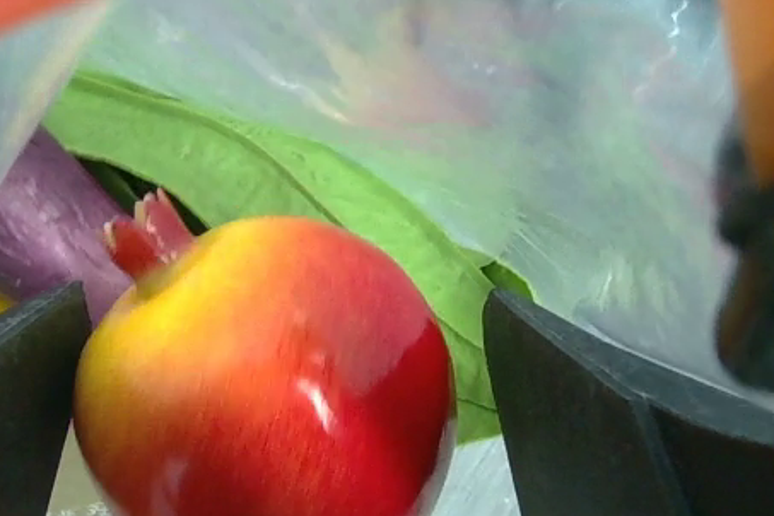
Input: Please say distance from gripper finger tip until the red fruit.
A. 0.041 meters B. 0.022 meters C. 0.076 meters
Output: A
